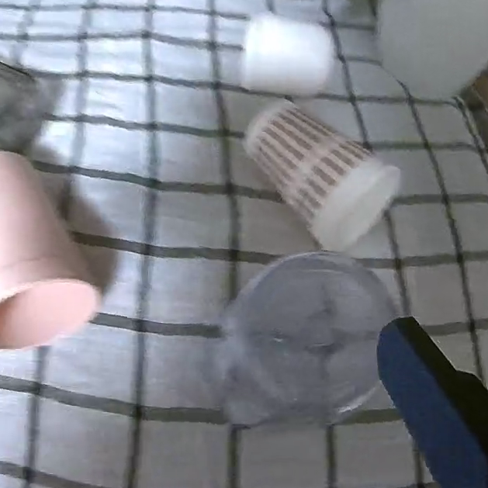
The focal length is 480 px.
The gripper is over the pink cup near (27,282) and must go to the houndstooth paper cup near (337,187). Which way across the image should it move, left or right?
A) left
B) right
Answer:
B)
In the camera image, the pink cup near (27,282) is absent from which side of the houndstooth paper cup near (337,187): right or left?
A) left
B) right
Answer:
B)
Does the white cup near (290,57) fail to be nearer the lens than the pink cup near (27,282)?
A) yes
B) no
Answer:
A)
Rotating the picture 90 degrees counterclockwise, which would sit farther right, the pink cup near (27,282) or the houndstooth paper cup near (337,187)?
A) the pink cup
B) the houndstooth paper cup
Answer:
A)
